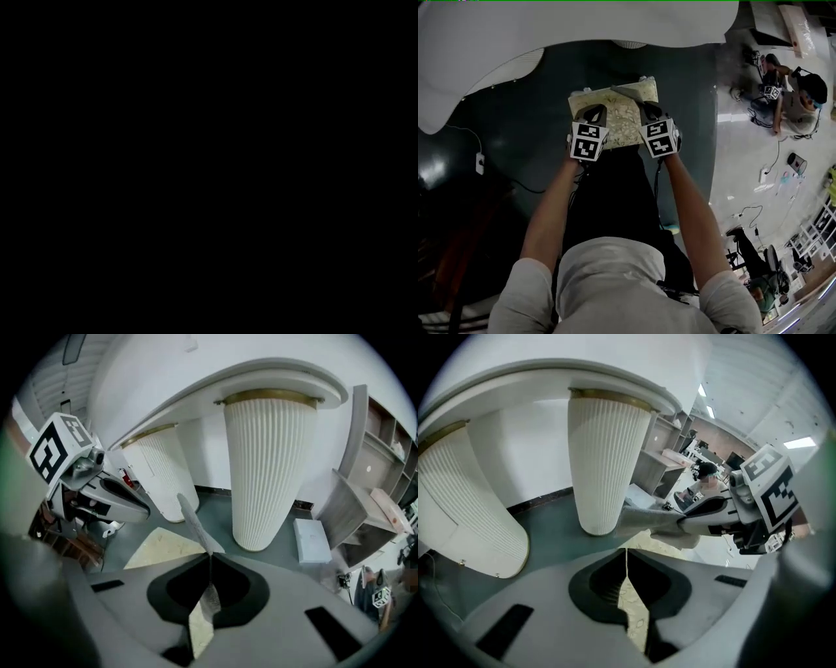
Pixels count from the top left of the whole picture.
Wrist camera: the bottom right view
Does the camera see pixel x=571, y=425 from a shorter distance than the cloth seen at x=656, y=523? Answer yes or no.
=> no
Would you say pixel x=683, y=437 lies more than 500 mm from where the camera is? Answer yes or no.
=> yes
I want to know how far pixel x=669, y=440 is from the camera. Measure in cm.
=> Its depth is about 121.5 cm.
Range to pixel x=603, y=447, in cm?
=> The camera is 25.9 cm from pixel x=603, y=447.
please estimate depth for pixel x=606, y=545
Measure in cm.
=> About 65.8 cm.
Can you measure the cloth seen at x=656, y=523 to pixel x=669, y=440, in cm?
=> Roughly 149.5 cm in a straight line.
